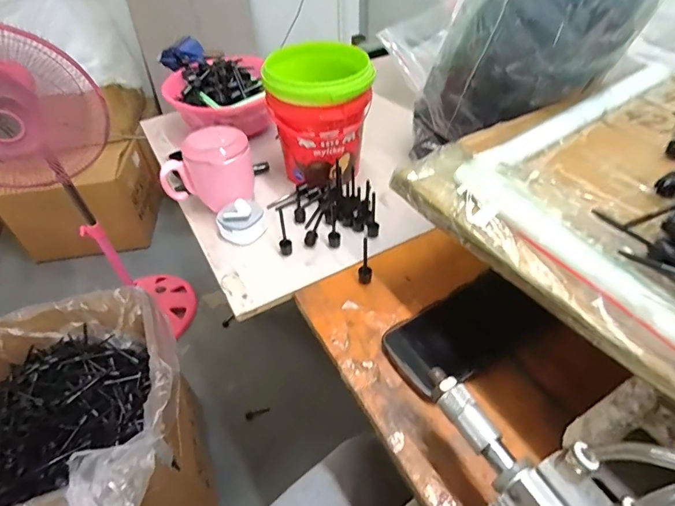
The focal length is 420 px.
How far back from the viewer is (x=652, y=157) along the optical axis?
37.3cm

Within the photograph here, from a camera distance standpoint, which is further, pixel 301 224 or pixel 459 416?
pixel 301 224

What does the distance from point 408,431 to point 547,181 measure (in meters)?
0.24

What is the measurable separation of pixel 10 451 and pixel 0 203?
99.7 centimetres

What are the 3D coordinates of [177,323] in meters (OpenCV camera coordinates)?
(-0.506, 0.223, 1.313)

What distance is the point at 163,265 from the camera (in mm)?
1565

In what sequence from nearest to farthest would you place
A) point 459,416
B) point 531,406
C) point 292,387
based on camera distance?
point 459,416 → point 531,406 → point 292,387

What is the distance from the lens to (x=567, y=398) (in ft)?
1.16

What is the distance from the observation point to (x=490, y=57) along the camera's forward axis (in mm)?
410

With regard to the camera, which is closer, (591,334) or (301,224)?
(591,334)

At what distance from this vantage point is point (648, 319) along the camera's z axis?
0.24m

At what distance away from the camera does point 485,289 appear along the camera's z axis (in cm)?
44.2

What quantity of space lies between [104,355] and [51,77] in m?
0.83

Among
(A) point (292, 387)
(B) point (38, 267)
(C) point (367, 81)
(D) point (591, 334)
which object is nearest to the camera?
(D) point (591, 334)

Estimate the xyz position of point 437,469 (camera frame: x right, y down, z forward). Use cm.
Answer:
(7.9, 17.2, 32.9)

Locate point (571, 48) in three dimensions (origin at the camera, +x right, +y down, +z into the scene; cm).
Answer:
(22.1, -19.2, 39.2)

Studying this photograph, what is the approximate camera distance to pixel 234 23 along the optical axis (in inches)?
67.54

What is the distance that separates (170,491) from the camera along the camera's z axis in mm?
734

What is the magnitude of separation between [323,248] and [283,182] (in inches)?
6.05

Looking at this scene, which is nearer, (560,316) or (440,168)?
(560,316)

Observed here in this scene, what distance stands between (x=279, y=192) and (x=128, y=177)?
3.555 ft

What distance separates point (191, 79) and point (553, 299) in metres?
0.63

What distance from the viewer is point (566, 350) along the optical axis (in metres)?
0.39
